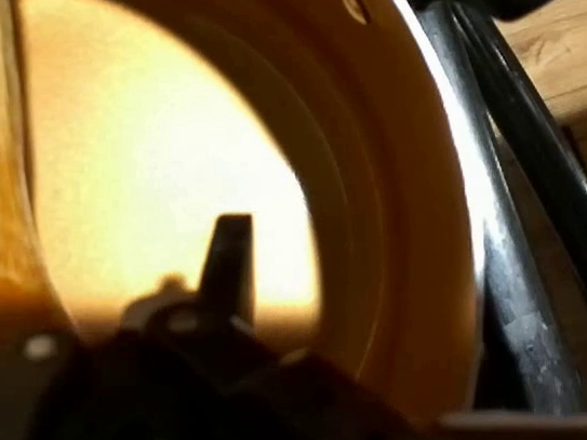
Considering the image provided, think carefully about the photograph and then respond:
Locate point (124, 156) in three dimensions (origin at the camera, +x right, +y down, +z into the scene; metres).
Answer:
(-0.048, -0.018, 0.226)

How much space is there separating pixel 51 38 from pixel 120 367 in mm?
139

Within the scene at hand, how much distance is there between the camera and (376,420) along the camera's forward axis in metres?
0.090

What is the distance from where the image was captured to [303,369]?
98 millimetres

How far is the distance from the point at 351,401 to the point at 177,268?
0.139 meters

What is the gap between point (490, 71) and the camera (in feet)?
1.130

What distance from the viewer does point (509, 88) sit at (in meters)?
0.347

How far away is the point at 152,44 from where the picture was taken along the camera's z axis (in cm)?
22.6

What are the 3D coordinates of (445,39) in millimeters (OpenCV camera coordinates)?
(60, -71, 305)

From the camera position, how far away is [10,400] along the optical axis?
0.101 m

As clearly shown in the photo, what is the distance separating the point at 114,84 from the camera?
22.6cm

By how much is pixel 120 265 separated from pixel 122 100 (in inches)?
1.85

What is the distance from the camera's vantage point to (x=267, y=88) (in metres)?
0.223

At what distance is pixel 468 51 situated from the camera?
0.335m

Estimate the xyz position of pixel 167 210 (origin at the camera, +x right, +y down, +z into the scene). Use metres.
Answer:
(-0.036, -0.003, 0.226)
